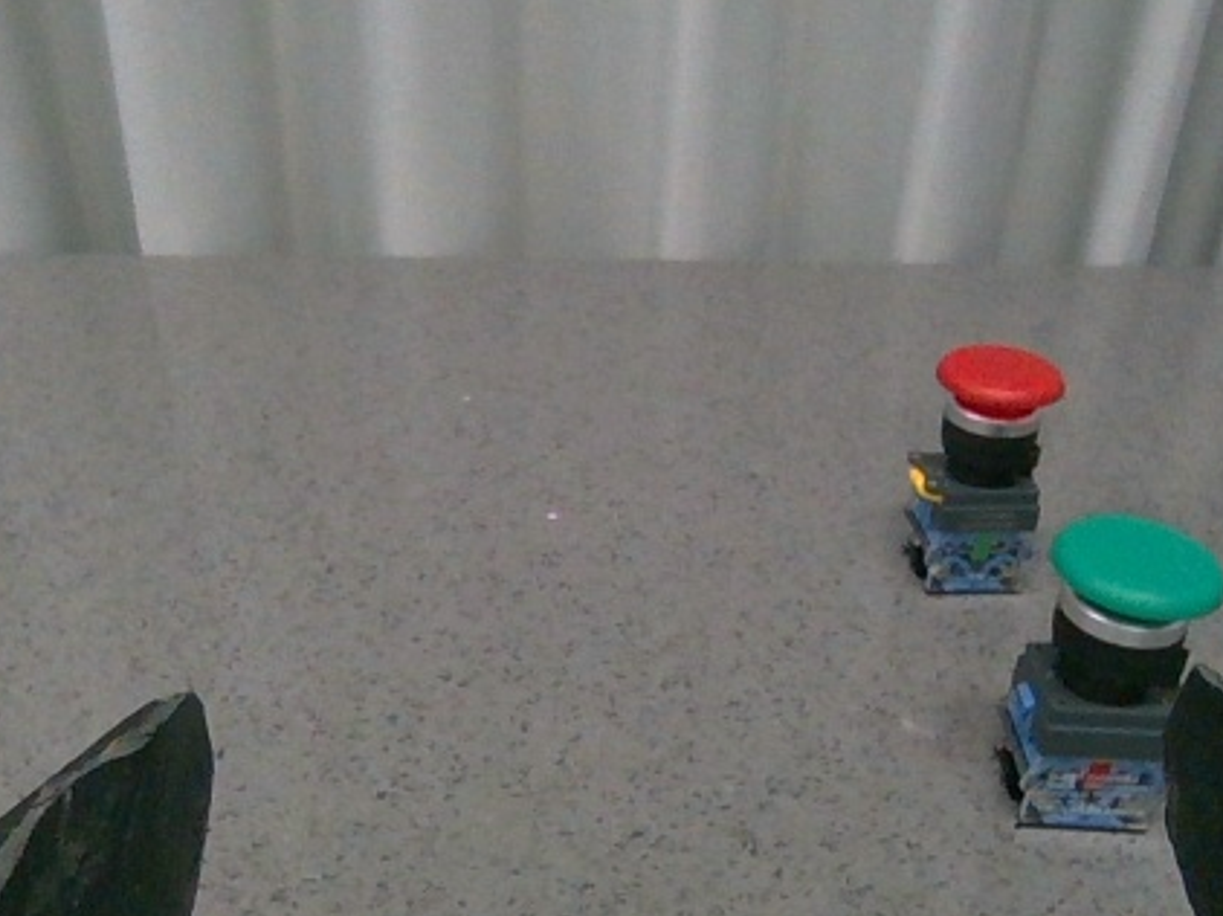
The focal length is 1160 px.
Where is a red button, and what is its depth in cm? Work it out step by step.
Location: (998, 381)
Edge pixels: (940, 382), (1062, 382)
Apparent size = 1062 − 940 = 122 px
True size ≈ 3.6 cm
Depth = focal length × true size / apparent size = 1160 × 3.6 / 122 = 34.2 cm
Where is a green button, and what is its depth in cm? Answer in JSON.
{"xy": [1137, 569], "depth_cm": 26.8}
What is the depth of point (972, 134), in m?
0.644
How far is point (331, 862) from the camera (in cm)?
28.6
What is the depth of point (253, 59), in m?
0.650
